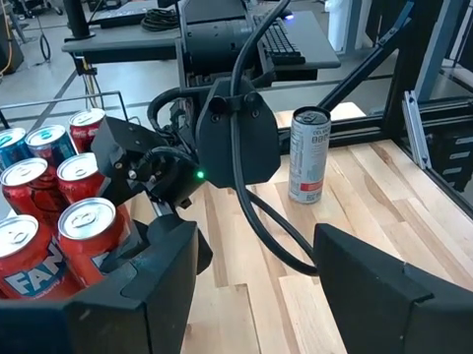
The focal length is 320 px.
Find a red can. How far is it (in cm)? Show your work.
Location: (94, 232)
Endpoints: (66, 255), (122, 218)
Size in the image = sqrt((122 - 66)**2 + (255 - 218)**2) = 67 px
True size ~ 6.2 cm
Depth = focal length * true size / size in the image = 320 * 6.2 / 67 = 29.6 cm
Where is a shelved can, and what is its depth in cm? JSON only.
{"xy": [4, 144], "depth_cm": 42.3}
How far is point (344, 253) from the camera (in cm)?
8.2
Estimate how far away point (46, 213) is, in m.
0.40
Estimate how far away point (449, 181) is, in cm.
75.6
